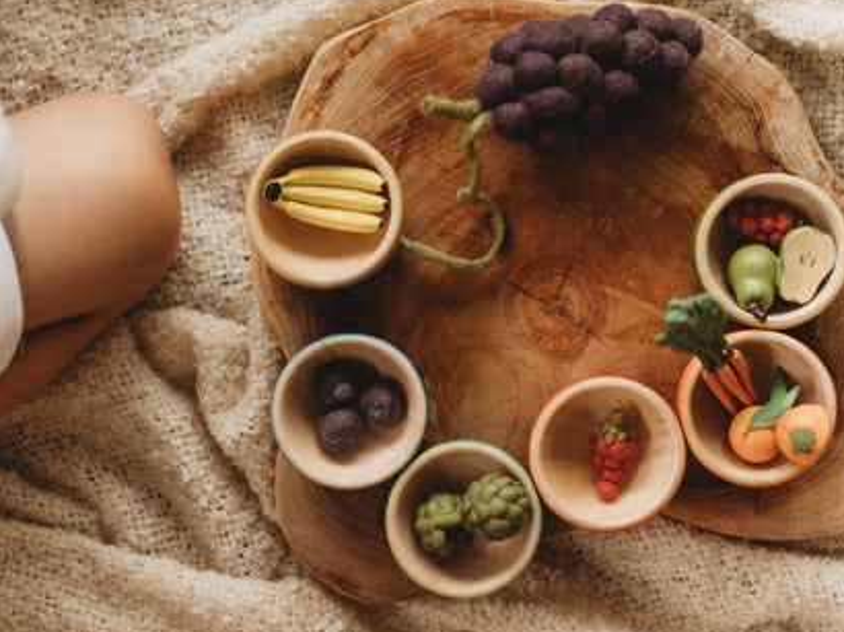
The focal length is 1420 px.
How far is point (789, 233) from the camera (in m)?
0.643
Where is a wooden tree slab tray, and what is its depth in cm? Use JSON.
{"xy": [567, 274], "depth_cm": 66.4}
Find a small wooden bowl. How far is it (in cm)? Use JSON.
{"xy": [719, 418], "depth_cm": 66.1}
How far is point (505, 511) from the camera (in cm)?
62.1
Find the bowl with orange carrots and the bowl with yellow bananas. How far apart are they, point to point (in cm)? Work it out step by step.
Bowl with orange carrots: at (748, 398), depth ≈ 64.5 cm
Bowl with yellow bananas: at (324, 211), depth ≈ 64.3 cm
Difference across the image ≈ 21.0 cm
Depth difference = 64.5 - 64.3 = 0.2 cm
Total distance = sqrt(difference across the image^2 + depth difference^2) = sqrt(21.0^2 + 0.2^2) = 21.0 cm
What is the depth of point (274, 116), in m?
0.722
